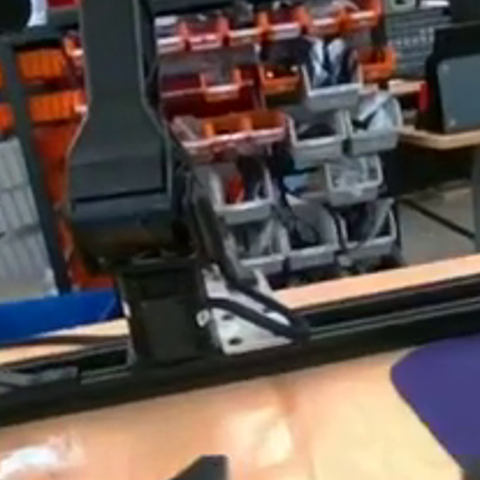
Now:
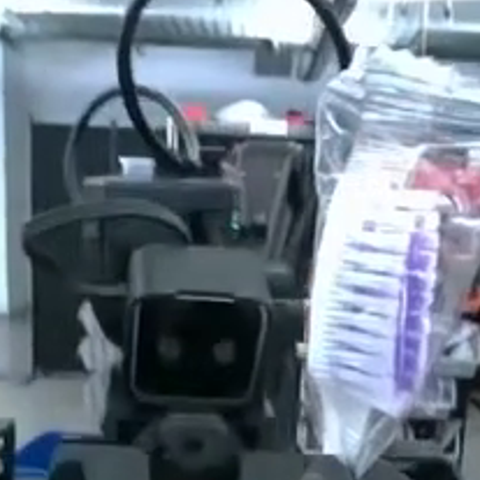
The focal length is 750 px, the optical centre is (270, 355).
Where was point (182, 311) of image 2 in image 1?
moved
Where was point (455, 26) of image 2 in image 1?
out of view
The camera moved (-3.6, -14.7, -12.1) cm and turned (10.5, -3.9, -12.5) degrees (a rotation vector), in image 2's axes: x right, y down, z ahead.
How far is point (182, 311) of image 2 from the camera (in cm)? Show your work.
Match in image 1: it moved, so can't triangulate
Estimated depth ≈ 25.0 cm
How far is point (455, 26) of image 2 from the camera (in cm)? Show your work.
Match in image 1: out of view, so can't triangulate
Estimated depth ≈ 458.8 cm
